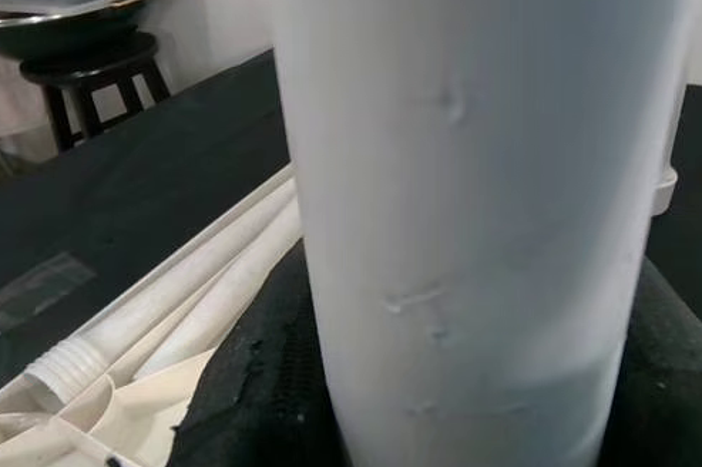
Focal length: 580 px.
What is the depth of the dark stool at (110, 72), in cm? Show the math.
Physical span ≈ 19.8 cm
Edge pixels: (46, 105), (157, 49)
Apparent span = √((157 - 46)² + (105 - 49)²) = 124 px
Distance = focal length · physical span / apparent span = 580 · 19.8 / 124 = 92.6 cm
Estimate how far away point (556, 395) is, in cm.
5.6
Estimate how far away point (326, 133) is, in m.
0.06
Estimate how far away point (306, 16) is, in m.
0.05
